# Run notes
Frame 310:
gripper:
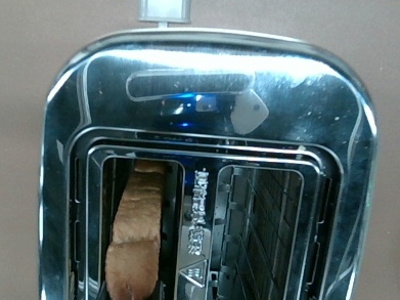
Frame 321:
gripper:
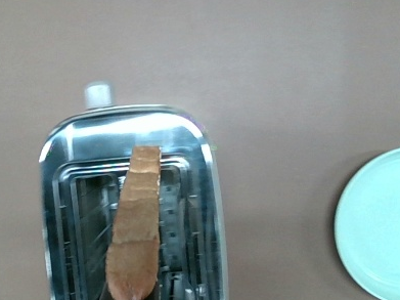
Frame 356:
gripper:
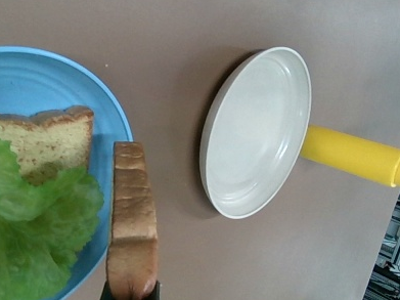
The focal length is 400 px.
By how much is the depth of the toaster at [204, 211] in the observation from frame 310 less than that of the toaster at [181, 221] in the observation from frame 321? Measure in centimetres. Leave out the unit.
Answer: 15.8
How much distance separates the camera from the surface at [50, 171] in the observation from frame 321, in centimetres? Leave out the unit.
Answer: 32.5
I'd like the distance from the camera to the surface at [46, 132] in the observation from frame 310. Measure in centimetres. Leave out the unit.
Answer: 16.7
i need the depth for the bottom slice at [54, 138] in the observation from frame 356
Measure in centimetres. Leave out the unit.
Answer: 26.2
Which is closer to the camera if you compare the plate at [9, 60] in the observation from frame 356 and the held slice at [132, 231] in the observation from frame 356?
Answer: held slice
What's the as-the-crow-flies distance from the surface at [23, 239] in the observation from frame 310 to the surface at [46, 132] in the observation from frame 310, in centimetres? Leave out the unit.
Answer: 25.4
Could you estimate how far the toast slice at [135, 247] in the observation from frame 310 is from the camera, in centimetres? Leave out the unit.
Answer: 15.0
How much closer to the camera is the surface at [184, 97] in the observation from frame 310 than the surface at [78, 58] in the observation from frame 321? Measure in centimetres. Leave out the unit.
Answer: 34.0
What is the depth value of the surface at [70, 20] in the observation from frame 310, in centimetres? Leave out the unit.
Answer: 32.9
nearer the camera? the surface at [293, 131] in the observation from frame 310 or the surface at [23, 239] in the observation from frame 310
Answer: surface at [293, 131] in the observation from frame 310
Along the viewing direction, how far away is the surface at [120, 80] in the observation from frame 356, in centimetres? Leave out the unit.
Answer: 31.6
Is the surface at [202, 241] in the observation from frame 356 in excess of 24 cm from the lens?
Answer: Yes
